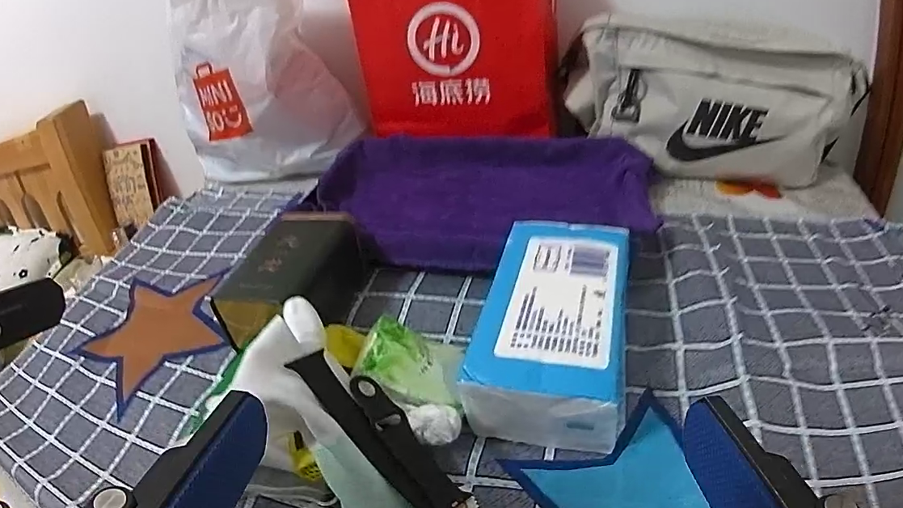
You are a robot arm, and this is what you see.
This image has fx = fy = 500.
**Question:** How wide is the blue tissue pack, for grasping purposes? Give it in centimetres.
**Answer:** roughly 8.7 centimetres

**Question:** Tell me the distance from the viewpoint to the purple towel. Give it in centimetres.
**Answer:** roughly 52.7 centimetres

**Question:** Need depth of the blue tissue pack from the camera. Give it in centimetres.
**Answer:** roughly 25.8 centimetres

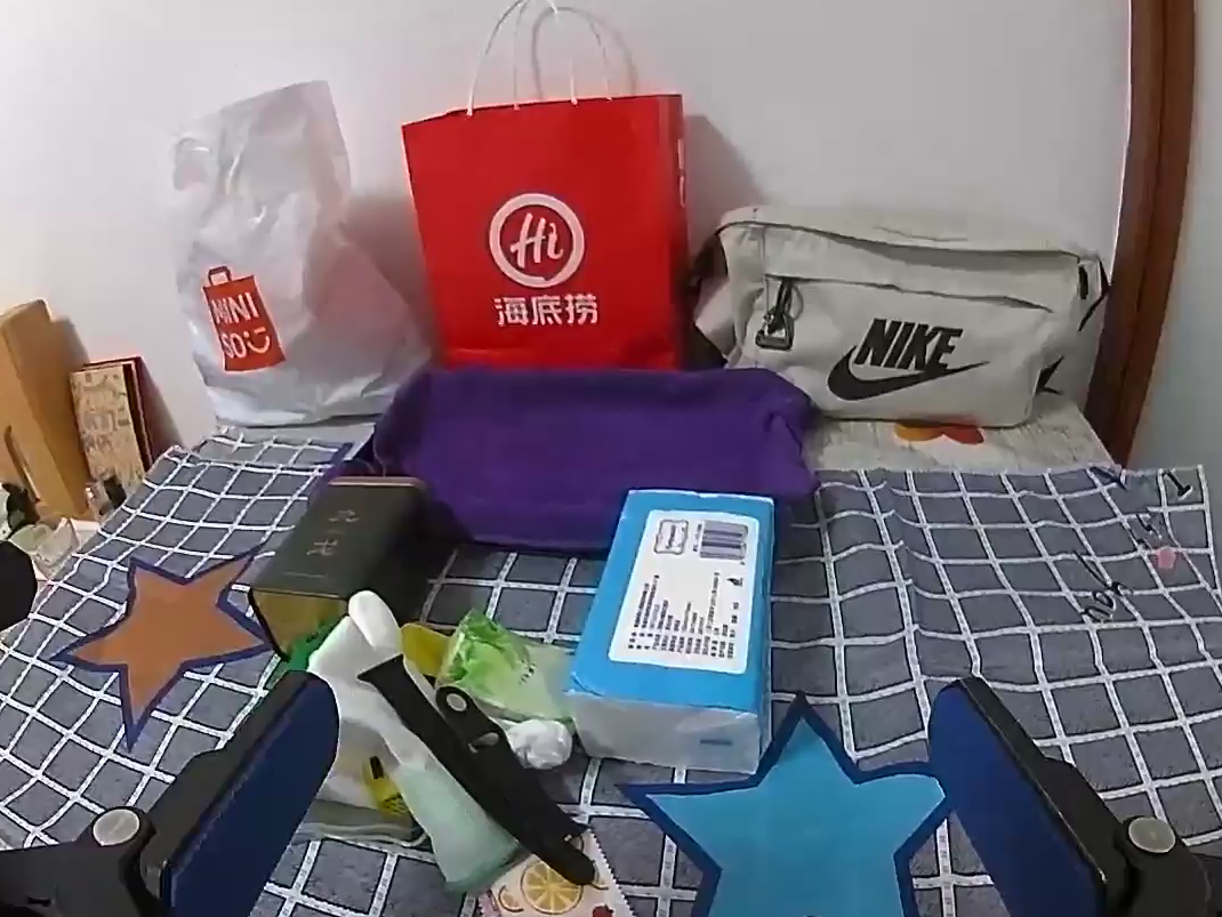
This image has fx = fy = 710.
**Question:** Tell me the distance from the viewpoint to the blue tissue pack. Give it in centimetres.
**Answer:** roughly 31.9 centimetres

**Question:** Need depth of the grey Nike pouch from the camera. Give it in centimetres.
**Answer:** roughly 54.6 centimetres

